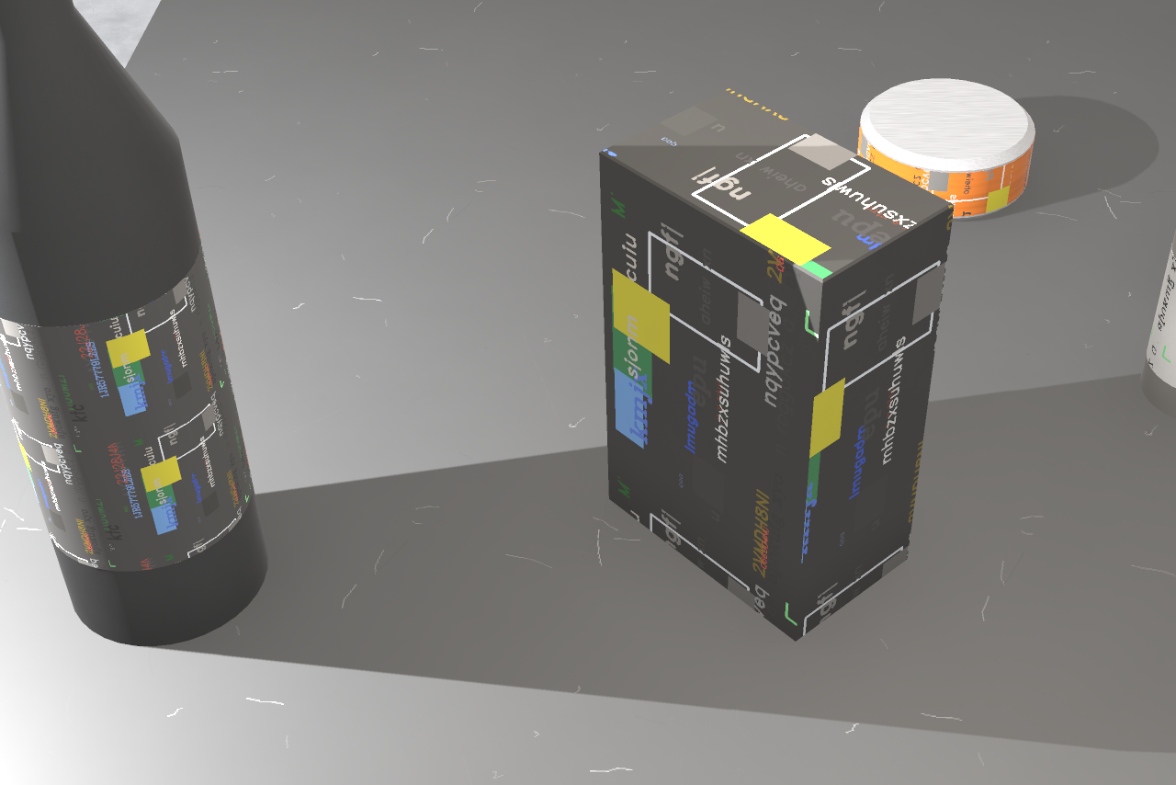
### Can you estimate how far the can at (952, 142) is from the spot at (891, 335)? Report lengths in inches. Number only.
11.2

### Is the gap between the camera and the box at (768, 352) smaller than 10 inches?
No

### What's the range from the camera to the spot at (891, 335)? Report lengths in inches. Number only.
21.9

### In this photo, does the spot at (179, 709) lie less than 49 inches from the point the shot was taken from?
Yes

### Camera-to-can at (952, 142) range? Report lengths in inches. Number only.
31.9

